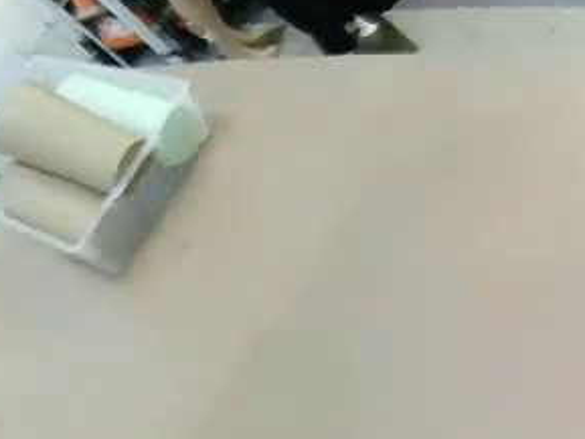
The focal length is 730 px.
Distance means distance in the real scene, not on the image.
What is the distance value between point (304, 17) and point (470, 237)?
1.938 meters

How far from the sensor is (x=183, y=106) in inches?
28.51

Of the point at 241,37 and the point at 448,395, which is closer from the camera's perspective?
the point at 448,395

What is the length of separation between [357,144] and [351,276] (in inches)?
5.34

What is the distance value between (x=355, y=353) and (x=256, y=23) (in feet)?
9.485

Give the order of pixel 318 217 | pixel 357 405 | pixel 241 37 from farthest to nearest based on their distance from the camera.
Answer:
pixel 241 37 > pixel 318 217 > pixel 357 405

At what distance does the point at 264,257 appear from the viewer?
1.949 feet

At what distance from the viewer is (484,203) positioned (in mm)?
476

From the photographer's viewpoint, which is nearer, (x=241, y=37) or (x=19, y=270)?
(x=19, y=270)

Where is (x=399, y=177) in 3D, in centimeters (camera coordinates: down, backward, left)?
(-3.3, -54.6, -8.1)

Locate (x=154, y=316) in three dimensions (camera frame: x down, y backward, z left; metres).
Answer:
(0.087, -0.646, 0.123)

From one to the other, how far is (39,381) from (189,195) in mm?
251

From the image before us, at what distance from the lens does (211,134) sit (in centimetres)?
78.6

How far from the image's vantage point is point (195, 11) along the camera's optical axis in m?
2.660

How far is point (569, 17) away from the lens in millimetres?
1932

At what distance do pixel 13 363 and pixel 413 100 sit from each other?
0.529 meters

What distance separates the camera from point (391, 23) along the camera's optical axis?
2.482 m

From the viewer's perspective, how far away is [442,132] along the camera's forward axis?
54.4 cm

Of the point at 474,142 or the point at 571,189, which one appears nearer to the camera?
the point at 571,189

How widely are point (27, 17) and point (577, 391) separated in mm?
4384

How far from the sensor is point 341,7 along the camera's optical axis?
2395 millimetres

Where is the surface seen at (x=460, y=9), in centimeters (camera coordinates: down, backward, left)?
(-68.6, -228.9, -55.5)

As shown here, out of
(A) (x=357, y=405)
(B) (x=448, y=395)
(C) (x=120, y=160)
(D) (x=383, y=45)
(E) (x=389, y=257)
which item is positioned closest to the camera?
(B) (x=448, y=395)
